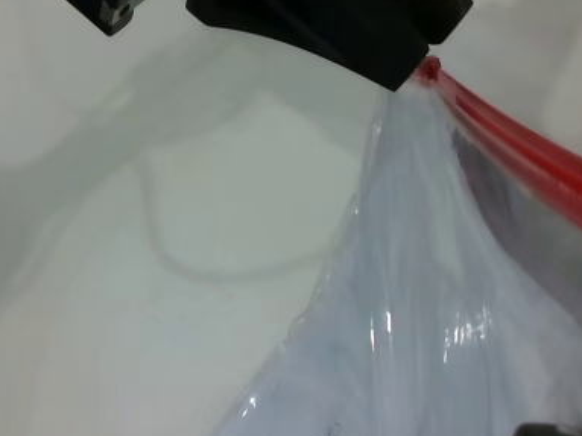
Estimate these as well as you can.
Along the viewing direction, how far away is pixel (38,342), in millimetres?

About 478 mm

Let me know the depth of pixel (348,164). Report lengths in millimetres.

About 437 mm

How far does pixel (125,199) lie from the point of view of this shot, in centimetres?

About 50.1 cm

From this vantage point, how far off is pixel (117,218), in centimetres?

About 49.7 cm

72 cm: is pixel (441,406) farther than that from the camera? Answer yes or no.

No

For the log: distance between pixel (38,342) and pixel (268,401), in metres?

About 0.151 m

